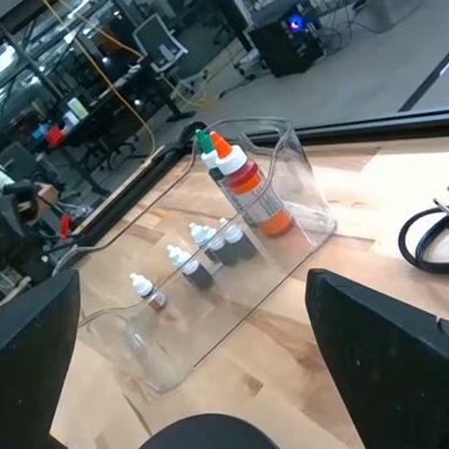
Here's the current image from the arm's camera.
Check: the bottle @ <245, 180> lies to the left of the end effector? Return a boolean.
False

What distance along the pointing axis separates the jaws from the bottle @ <245, 180> (centimeters)? Round it.
27 centimeters from the fingertips.

